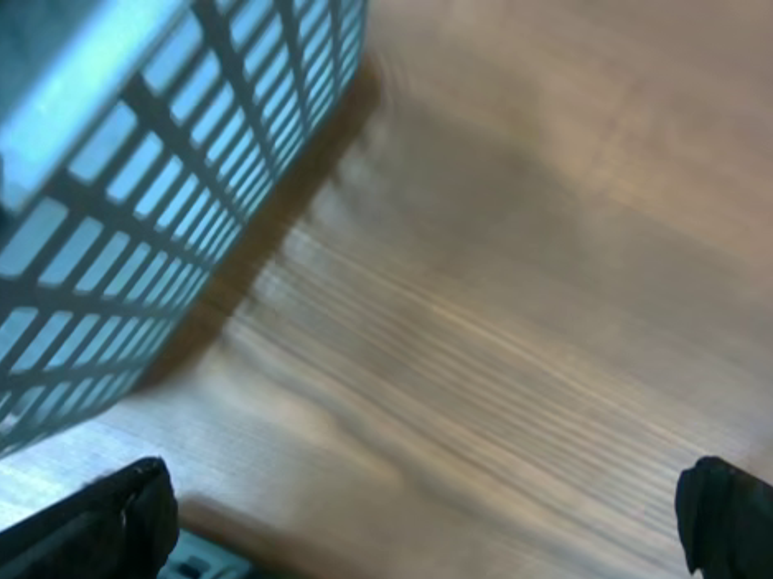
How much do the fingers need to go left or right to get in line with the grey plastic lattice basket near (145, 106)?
Left 9.2 centimetres
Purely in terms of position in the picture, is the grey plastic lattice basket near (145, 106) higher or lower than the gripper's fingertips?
Higher
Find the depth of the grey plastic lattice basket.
17.1 centimetres
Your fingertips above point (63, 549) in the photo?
Yes
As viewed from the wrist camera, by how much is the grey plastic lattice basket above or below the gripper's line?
Up 5.2 centimetres
